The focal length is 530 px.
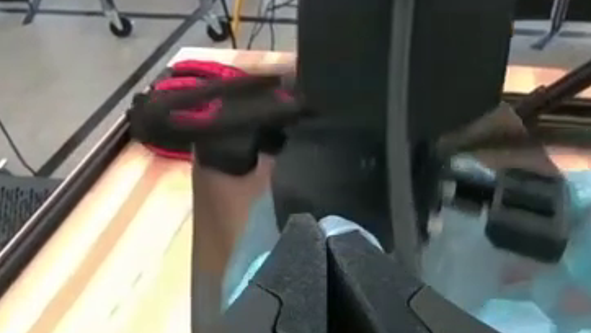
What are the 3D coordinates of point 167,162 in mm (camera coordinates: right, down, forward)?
(-169, -5, 689)

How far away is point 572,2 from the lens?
8.294 feet

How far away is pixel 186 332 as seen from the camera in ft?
1.607

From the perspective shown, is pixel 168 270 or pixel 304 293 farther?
pixel 168 270

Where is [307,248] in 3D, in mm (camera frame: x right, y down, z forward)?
(2, 14, 88)

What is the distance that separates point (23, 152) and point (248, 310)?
225.1 cm

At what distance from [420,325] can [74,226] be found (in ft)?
2.003

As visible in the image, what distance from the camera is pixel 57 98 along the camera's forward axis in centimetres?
235.7

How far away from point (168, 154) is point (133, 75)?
1.939 metres

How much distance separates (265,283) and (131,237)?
1.797 ft

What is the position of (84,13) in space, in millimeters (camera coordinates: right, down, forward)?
(-1280, -921, 3119)

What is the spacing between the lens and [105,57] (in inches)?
103.63

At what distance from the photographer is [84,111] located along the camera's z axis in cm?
225.6

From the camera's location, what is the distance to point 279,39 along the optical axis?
8.286 ft

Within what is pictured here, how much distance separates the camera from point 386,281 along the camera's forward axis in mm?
76

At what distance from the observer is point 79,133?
213.2 cm

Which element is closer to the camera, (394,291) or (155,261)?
(394,291)

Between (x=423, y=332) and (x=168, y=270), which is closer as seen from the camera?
(x=423, y=332)

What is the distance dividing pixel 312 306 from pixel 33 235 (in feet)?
1.943

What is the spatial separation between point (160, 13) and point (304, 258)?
3113 millimetres

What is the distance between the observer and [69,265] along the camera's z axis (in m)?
0.561

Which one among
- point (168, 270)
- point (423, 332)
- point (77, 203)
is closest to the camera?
point (423, 332)

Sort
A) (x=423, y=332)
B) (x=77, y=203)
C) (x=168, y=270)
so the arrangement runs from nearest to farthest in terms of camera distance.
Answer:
1. (x=423, y=332)
2. (x=168, y=270)
3. (x=77, y=203)
